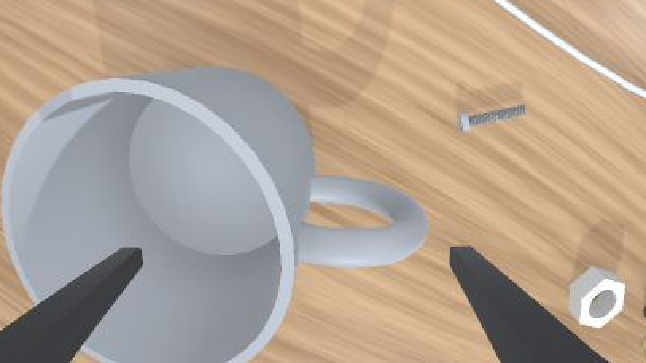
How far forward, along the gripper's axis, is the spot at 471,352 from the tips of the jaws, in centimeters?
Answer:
Approx. 6.4 centimeters.
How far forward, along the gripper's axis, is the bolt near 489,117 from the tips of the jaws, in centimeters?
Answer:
Approx. 5.5 centimeters.
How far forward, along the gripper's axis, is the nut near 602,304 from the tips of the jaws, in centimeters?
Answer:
Approx. 5.5 centimeters.
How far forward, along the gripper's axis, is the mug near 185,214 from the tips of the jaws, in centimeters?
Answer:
Approx. 6.1 centimeters.
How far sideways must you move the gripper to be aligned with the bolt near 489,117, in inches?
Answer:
It comes to 2.9 inches to the right.
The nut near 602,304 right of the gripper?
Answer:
Yes.
